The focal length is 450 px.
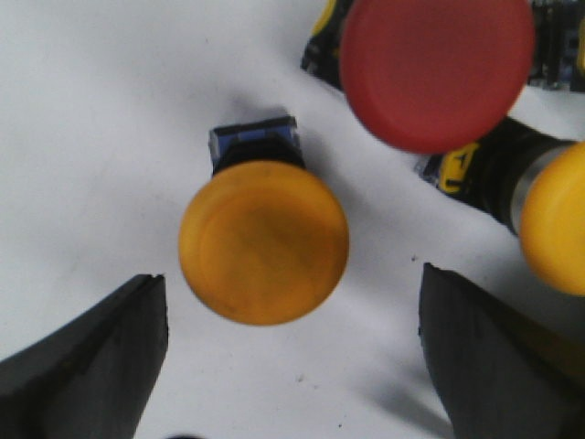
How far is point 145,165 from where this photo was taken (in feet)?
0.545

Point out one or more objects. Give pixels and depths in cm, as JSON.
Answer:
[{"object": "yellow button", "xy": [263, 241], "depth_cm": 9.7}, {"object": "red button", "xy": [438, 69], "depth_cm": 8.9}]

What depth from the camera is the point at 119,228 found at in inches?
6.79

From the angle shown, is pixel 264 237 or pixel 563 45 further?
pixel 563 45

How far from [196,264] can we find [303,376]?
12.5cm

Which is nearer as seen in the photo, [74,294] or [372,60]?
[372,60]

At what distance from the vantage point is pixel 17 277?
0.176 m

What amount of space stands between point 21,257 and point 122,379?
4.31 inches

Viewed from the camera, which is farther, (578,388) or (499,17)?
(499,17)

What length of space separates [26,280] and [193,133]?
3.46 inches

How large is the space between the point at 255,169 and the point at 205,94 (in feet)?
0.248

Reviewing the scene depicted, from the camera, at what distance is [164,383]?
0.646 feet

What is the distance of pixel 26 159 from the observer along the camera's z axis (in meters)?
0.162

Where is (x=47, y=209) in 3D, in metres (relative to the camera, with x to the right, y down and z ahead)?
(-0.091, 0.003, 0.168)

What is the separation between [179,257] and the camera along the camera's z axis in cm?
10.0

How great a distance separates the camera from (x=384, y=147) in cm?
17.2

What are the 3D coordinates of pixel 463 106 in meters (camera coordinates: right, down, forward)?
(0.034, -0.019, 0.091)

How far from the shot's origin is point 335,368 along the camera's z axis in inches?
7.94
